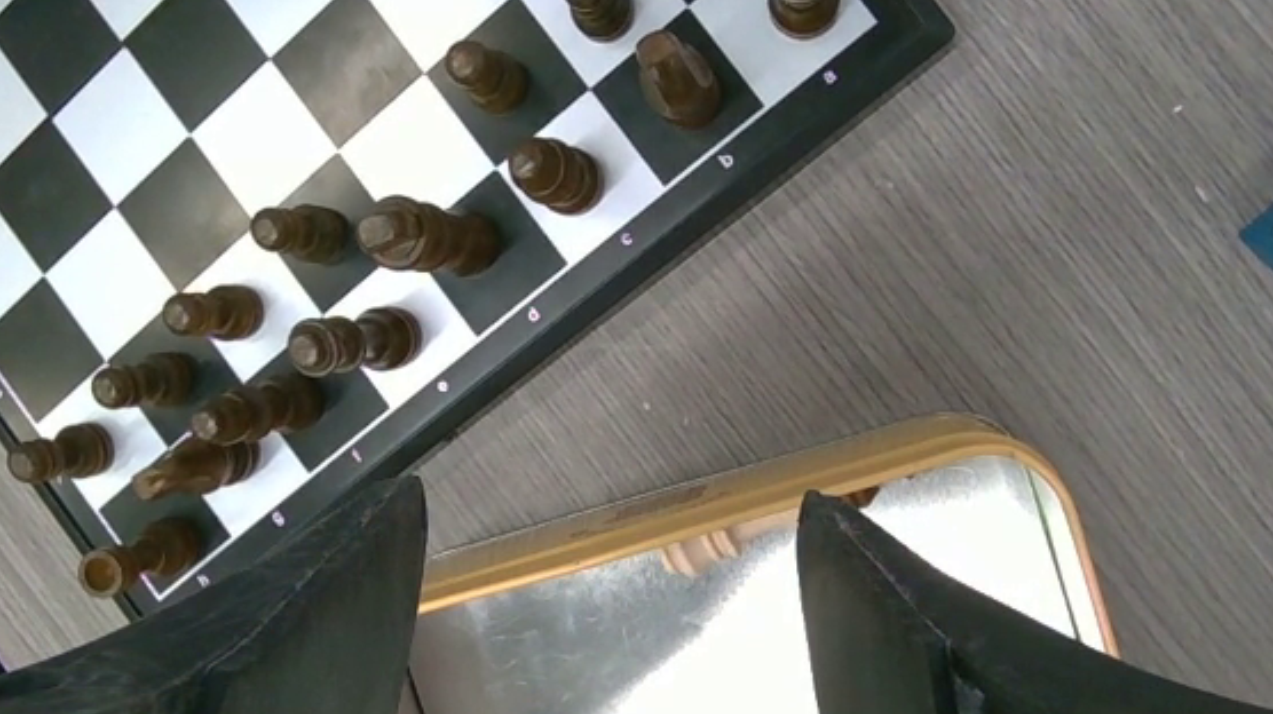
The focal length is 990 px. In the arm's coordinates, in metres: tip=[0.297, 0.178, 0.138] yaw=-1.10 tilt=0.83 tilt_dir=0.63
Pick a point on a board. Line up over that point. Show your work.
Board: pixel (129, 46)
Spot straight below the gripper: (690, 431)
Error right in the picture ≈ -0.157 m
Error up in the picture ≈ 0.106 m
Picture right, in the arm's axes = (cos(yaw), sin(yaw)) = (cos(-1.10), sin(-1.10)) = (0.454, -0.891)
Picture up, in the arm's axes = (-sin(yaw), cos(yaw)) = (0.891, 0.454)
Move = error right · picture right + error up · picture up = -0.157 · (0.454, -0.891) + 0.106 · (0.891, 0.454) = (0.023, 0.188) m
Target = tip + move = (0.297, 0.178) + (0.023, 0.188) = (0.320, 0.366) m
Length of the move = √(0.023² + 0.188²) = 0.189 m
Lined up to begin with (within 0.02 m)? 0.189 ≥ 0.02, so no
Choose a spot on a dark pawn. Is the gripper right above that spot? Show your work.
Dark pawn: pixel (486, 74)
Spot straight below the gripper: (690, 431)
Error right in the picture ≈ -0.047 m
Error up in the picture ≈ 0.089 m
Picture right, in the arm's axes = (cos(yaw), sin(yaw)) = (cos(-1.10), sin(-1.10)) = (0.454, -0.891)
Picture up, in the arm's axes = (-sin(yaw), cos(yaw)) = (0.891, 0.454)
Move = error right · picture right + error up · picture up = -0.047 · (0.454, -0.891) + 0.089 · (0.891, 0.454) = (0.058, 0.082) m
Target = tip + move = (0.297, 0.178) + (0.058, 0.082) = (0.355, 0.260) m
Length of the move = √(0.058² + 0.082²) = 0.100 m
Lined up (within 0.02 m)? 0.100 ≥ 0.02, so no
